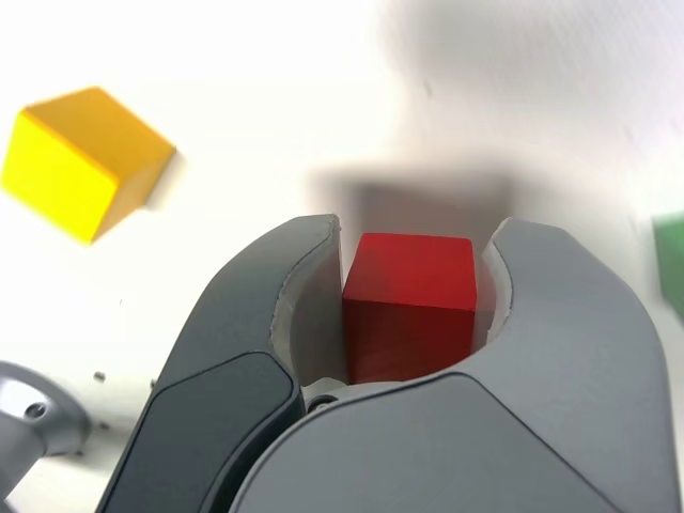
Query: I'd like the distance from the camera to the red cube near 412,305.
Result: about 11.6 centimetres
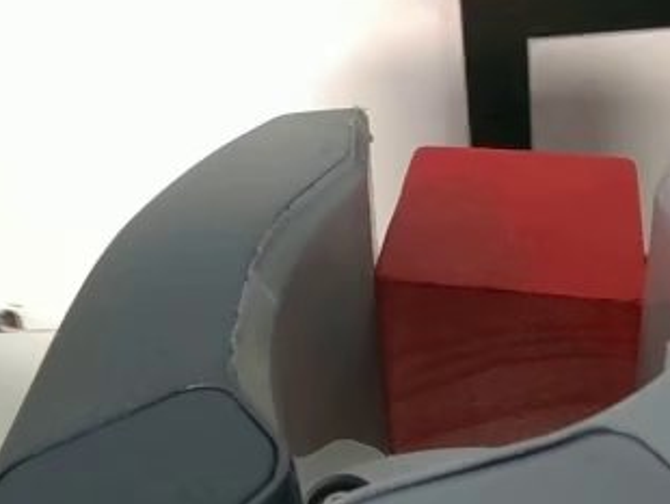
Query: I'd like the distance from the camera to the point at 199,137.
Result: about 25.4 centimetres
